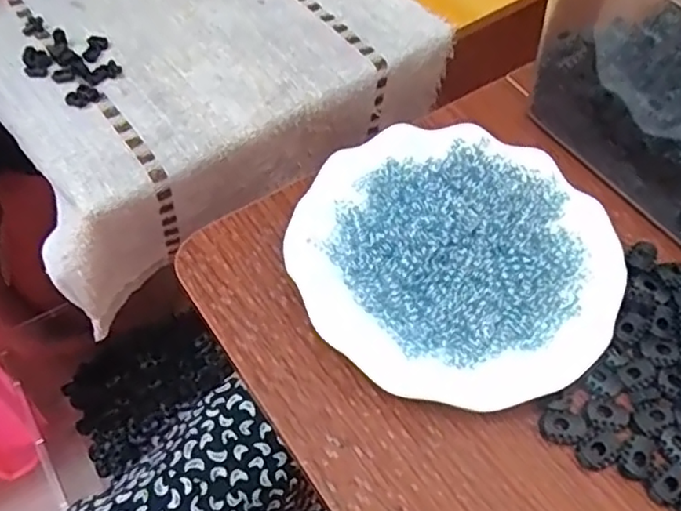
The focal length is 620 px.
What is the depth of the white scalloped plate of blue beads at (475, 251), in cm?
35.9
